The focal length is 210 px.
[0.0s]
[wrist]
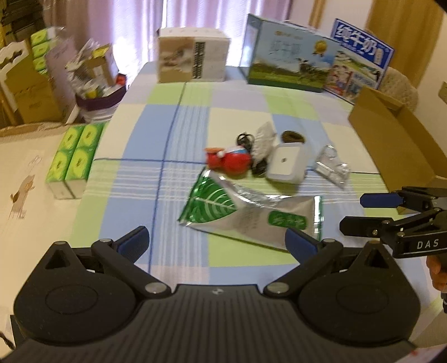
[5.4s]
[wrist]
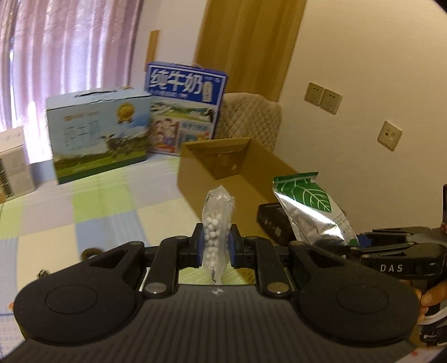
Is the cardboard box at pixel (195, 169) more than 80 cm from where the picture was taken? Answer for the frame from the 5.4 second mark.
No
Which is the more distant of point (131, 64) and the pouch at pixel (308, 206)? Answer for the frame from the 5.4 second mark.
Point (131, 64)
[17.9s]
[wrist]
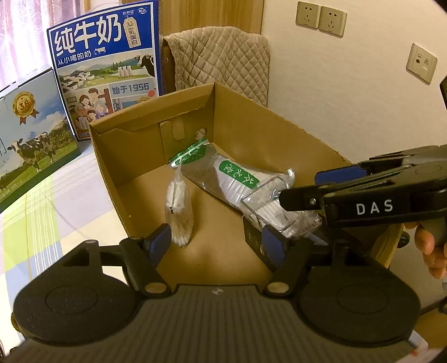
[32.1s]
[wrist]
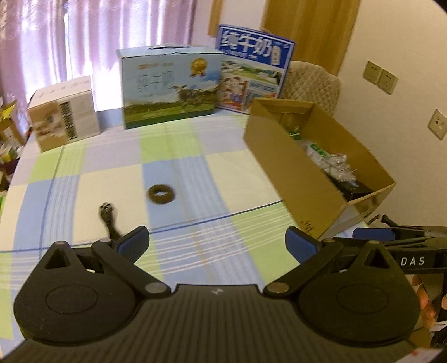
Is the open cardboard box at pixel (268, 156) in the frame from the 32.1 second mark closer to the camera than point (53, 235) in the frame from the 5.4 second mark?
No
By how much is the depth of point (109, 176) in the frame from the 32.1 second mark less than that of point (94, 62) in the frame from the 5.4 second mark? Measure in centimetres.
60.0 cm
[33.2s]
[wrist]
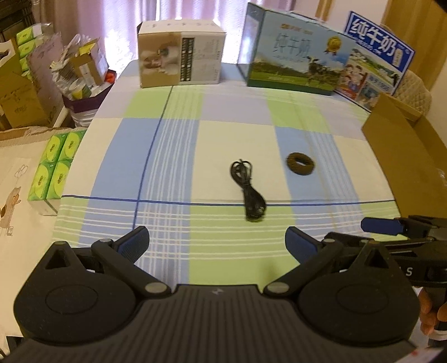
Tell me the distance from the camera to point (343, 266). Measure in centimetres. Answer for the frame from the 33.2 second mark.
Roughly 7.6 cm
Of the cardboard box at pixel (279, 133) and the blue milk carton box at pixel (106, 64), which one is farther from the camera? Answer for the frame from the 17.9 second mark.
The blue milk carton box
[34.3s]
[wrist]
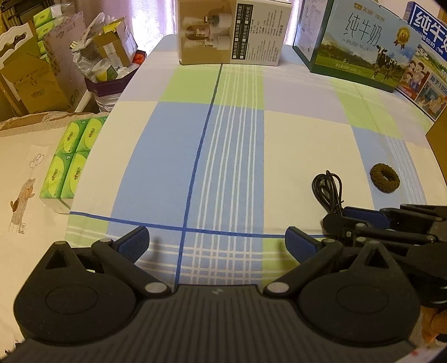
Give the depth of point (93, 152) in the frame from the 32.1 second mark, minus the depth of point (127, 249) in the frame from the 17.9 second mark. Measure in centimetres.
35.1 cm
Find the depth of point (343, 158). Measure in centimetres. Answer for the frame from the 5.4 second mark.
Roughly 76.8 cm
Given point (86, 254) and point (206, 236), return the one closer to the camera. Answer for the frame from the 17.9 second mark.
Point (86, 254)
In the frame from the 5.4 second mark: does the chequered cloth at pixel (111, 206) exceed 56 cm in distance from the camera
No
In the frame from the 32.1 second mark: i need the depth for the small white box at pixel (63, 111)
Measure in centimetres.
Roughly 37.6 cm
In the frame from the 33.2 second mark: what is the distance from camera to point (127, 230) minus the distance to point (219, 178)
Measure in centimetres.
Roughly -6.4 cm
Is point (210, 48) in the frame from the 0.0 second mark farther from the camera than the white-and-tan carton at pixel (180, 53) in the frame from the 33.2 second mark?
Yes
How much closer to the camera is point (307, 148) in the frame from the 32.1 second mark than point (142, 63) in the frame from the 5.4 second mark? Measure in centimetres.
48.6 cm
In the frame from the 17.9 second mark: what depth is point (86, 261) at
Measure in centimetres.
Roughly 7.6 cm
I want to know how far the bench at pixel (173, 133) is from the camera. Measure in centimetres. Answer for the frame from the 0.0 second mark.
Roughly 38.5 cm
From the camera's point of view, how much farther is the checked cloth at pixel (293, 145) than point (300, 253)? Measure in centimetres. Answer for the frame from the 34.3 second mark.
Roughly 13.2 cm
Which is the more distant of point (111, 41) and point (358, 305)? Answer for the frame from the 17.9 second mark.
Point (111, 41)
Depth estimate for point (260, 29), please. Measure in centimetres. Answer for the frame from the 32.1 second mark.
Roughly 56.8 cm
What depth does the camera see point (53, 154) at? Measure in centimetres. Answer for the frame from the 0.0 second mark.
Roughly 65.7 cm
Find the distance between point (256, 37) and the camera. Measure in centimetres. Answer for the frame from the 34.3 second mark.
Roughly 29.0 cm
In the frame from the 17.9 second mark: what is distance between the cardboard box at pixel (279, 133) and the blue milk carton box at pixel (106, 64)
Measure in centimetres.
Roughly 32.8 cm
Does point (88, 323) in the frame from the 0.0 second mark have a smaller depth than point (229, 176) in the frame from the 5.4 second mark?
Yes
